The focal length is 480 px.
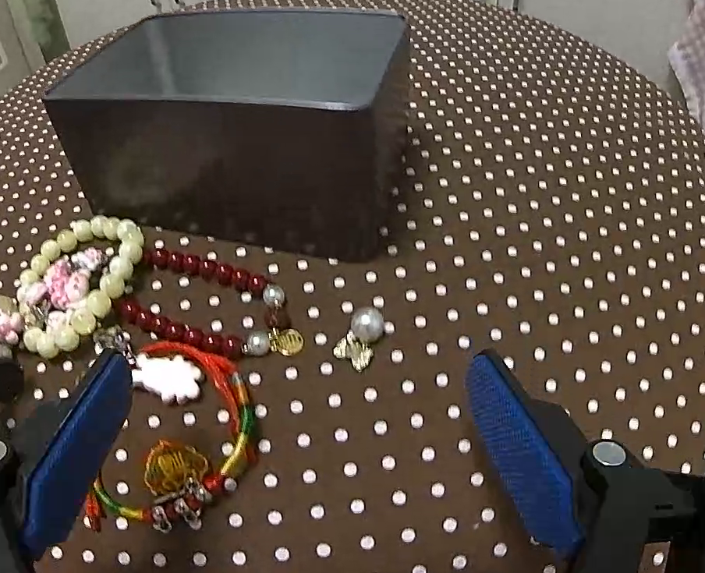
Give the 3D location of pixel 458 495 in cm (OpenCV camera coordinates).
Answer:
(3.2, 6.1, 13.0)

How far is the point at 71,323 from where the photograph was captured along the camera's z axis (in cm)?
15.3

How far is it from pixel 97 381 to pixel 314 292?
0.314ft

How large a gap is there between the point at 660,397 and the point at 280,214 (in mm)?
155

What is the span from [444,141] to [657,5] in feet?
2.804

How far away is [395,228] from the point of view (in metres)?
0.198

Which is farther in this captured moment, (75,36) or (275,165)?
(75,36)

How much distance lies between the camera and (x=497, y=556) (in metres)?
0.117

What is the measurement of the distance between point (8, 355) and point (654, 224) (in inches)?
10.99

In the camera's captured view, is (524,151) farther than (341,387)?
Yes

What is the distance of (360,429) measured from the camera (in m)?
0.144

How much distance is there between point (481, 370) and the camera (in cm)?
11.4

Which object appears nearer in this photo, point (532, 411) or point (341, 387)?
point (532, 411)

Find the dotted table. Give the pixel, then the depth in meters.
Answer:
[533,265], 0.182 meters

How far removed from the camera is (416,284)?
0.585 feet

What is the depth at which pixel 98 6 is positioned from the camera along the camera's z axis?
956 millimetres

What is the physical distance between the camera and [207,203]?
17.9 cm

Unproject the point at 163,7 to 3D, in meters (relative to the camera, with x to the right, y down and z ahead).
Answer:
(-0.440, -0.658, 0.940)
